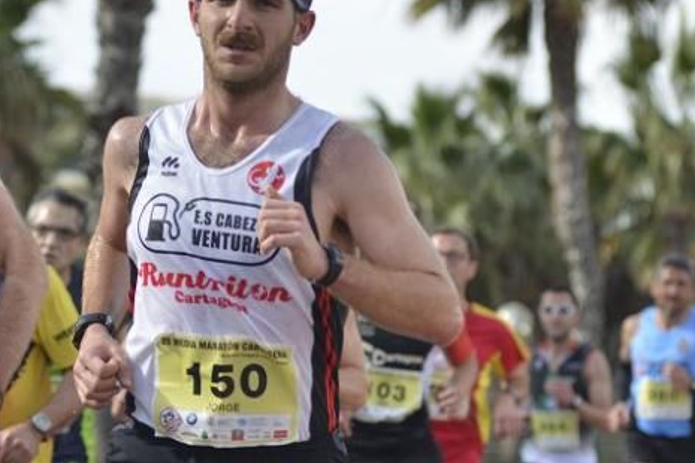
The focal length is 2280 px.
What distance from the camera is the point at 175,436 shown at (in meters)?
5.14

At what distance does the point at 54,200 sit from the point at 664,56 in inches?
1275

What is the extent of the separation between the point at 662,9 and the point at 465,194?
28.8 ft

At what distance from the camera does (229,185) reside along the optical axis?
515 cm

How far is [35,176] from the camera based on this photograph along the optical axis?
33.7m

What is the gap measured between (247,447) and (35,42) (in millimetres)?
26910

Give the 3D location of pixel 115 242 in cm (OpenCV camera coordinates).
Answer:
(-56, 3, 548)

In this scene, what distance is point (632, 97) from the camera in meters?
42.4

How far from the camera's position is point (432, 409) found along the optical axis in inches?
407

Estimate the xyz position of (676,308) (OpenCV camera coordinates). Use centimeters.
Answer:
(195, 46, 1353)

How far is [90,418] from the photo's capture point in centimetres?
981

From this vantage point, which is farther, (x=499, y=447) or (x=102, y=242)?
(x=499, y=447)

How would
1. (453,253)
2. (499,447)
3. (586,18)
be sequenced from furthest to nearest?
(499,447)
(586,18)
(453,253)

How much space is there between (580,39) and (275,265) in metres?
27.3

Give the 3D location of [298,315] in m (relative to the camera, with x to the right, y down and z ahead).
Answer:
(-0.11, 0.19, 5.21)

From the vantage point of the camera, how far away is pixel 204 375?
515 centimetres

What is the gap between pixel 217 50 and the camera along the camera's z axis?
17.1 feet

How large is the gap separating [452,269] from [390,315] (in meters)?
5.43

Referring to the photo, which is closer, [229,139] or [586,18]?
[229,139]

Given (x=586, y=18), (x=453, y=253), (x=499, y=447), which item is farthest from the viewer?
(x=499, y=447)

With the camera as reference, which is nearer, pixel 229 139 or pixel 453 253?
pixel 229 139

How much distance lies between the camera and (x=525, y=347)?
473 inches

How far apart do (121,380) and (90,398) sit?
85 millimetres
